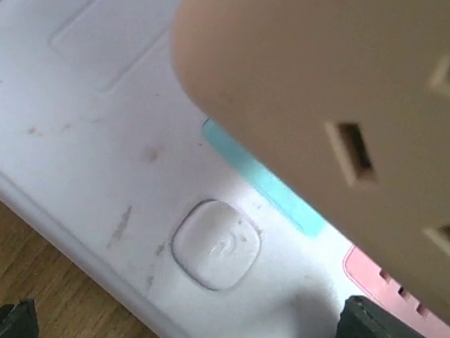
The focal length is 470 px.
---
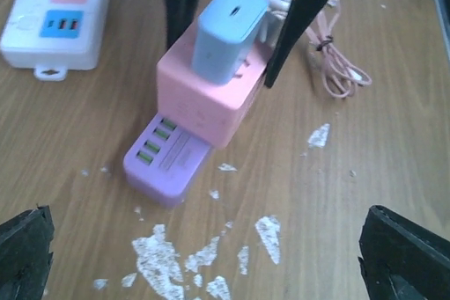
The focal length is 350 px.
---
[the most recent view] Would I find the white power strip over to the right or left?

left

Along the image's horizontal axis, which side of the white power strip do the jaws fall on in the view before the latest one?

right

